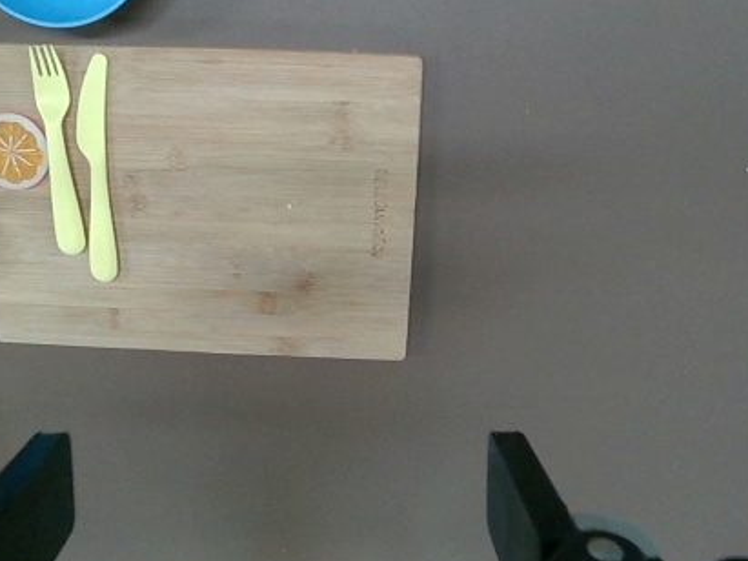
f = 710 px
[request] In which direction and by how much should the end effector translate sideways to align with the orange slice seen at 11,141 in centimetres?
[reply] Looks like 22.8 centimetres left.
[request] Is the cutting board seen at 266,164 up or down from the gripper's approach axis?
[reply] Go up.
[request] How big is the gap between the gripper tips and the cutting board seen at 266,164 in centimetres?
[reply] 37.8 centimetres.
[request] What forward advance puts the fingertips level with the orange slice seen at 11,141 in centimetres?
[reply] Roughly 37.4 centimetres.
